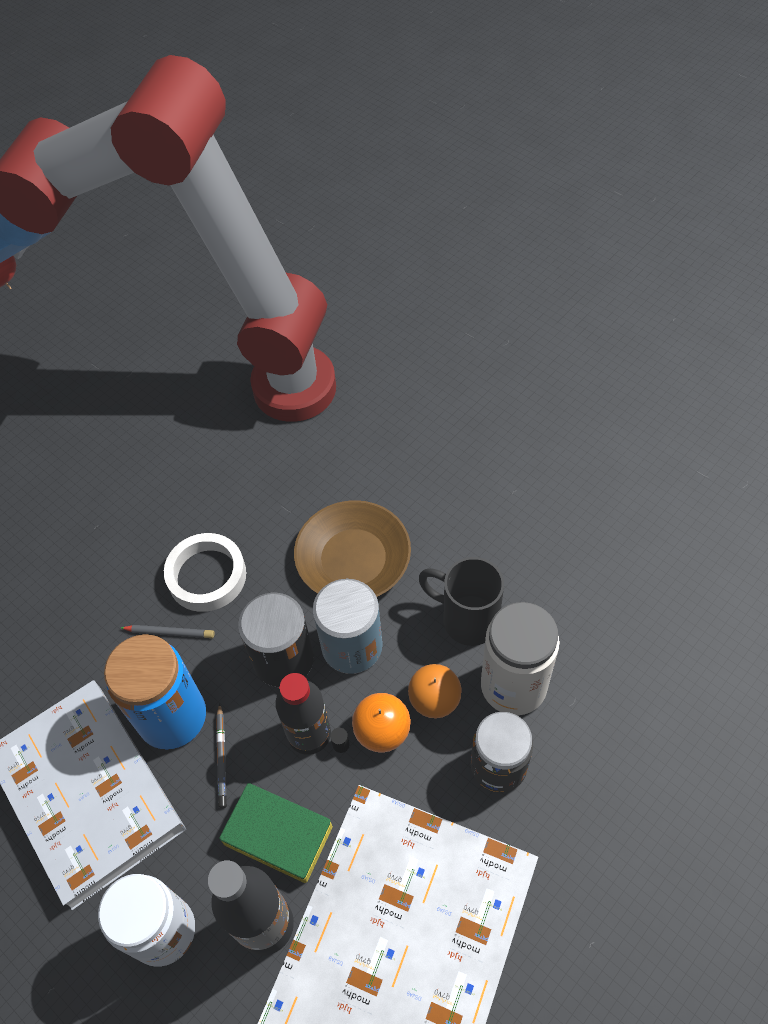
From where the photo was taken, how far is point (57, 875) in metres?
1.025

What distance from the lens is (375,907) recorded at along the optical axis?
102.2cm

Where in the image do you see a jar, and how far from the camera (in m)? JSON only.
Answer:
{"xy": [146, 920], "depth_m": 0.906}

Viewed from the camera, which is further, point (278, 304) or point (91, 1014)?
point (278, 304)

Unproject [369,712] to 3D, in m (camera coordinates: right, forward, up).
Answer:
(-0.016, 1.074, -0.222)

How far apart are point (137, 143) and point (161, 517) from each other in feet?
1.572

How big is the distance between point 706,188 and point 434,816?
110.8 centimetres

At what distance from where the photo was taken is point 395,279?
150.4 cm

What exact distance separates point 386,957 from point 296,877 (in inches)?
4.82

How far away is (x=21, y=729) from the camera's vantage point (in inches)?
43.78

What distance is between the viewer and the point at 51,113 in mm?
1759

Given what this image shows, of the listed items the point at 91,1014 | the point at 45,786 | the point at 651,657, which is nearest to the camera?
the point at 91,1014

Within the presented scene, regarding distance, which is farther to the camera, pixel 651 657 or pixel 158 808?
pixel 651 657

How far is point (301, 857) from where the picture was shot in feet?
3.367

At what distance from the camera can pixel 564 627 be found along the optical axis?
3.880 ft

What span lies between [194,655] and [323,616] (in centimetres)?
20.1

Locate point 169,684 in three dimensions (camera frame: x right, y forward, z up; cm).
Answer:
(-22.3, 100.8, -17.9)

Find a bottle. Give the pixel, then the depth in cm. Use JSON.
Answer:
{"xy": [303, 714], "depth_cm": 102.0}

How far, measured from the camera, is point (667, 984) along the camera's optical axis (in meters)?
0.973
